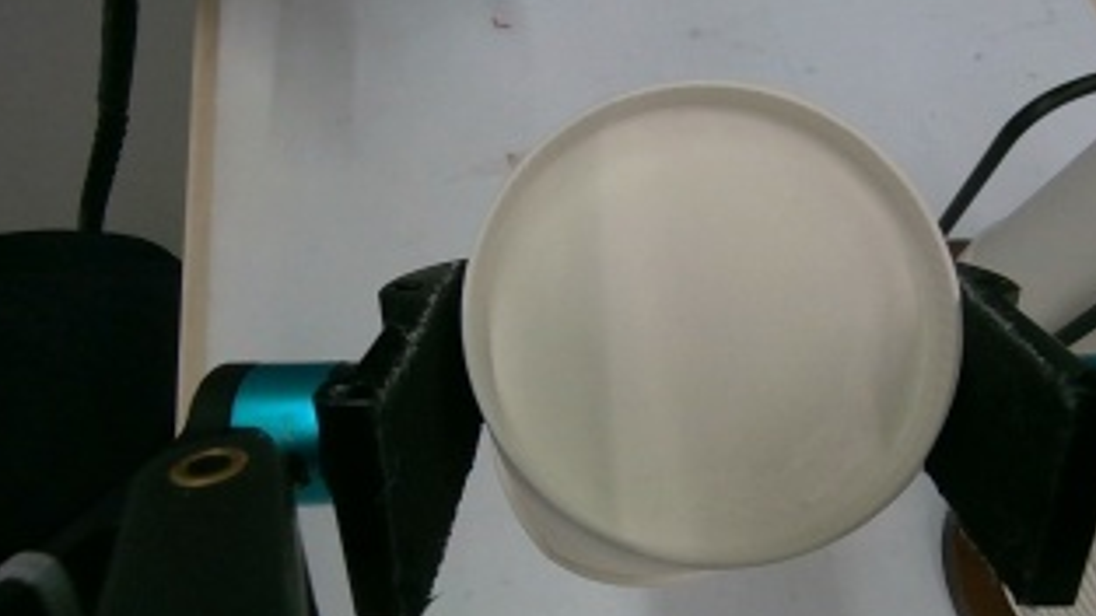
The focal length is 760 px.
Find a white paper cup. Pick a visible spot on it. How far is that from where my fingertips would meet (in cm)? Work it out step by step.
Where the fingertips would meet: at (689, 400), depth: about 11.2 cm
White paper cup: at (716, 295), depth: about 10.0 cm
Forward = object depth - fingertip depth = 10.0 - 11.2 = -1.2 cm
Right of the fingertips: about 0.3 cm
Down from the fingertips: about -1.4 cm
Distance = sqrt(forward^2 + right^2 + down^2) = sqrt((-1.2)^2 + 0.3^2 + (-1.4)^2) = 1.9 cm
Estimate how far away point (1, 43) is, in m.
1.20
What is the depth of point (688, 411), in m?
0.10
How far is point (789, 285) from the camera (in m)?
0.10
